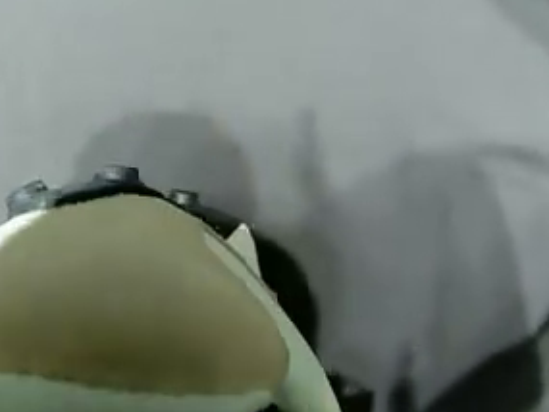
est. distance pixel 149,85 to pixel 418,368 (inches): 6.5
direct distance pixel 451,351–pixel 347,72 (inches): 5.2
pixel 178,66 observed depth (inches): 6.1
